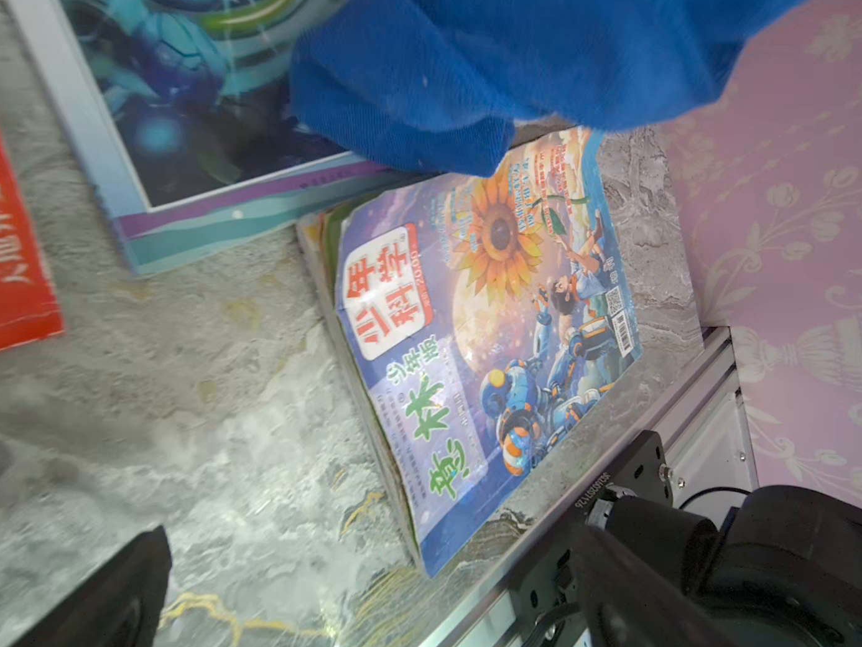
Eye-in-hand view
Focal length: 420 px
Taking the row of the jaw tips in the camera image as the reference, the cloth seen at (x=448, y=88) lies above it.
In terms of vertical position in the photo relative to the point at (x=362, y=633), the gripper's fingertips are further up.
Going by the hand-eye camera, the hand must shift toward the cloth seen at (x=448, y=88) up.
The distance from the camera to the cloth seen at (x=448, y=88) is 0.14 metres.
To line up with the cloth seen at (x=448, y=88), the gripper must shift right.
